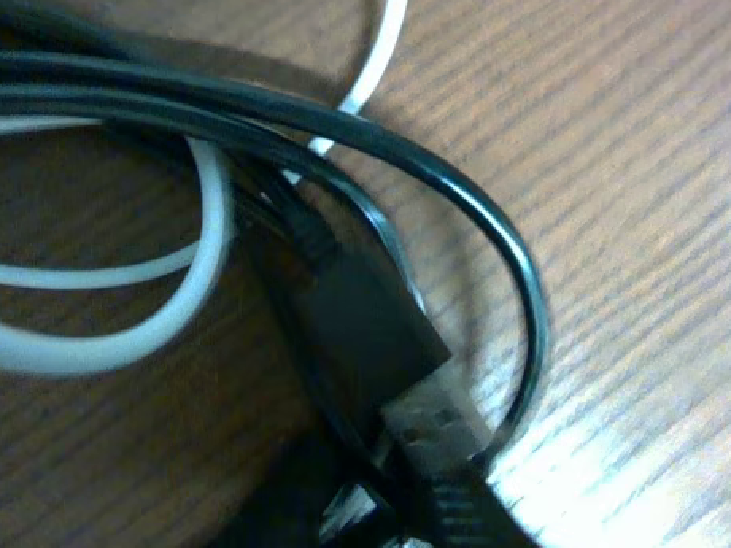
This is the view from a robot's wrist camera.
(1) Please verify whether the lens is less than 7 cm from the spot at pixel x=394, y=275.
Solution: No.
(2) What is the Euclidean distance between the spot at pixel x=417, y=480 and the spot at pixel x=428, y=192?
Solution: The 3D distance between the spot at pixel x=417, y=480 and the spot at pixel x=428, y=192 comes to 5.3 cm.
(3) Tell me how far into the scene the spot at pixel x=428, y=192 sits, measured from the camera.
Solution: Measured from the camera, the spot at pixel x=428, y=192 is 10.2 cm away.
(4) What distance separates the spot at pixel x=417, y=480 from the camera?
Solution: From the look of it, the spot at pixel x=417, y=480 is 7.8 cm from the camera.
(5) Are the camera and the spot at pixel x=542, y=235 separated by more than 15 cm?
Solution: No.
